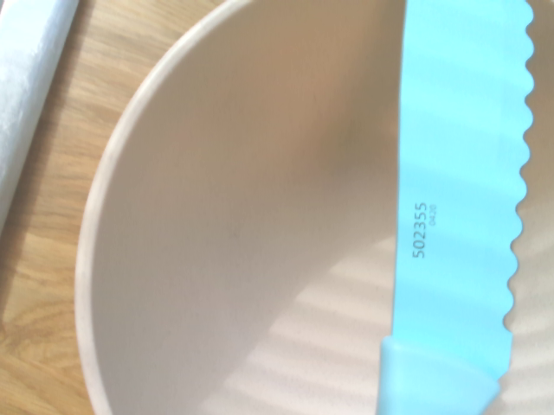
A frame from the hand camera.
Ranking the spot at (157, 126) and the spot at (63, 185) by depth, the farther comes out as the spot at (63, 185).
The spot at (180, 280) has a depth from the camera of 0.189 m.
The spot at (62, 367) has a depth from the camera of 0.223 m.
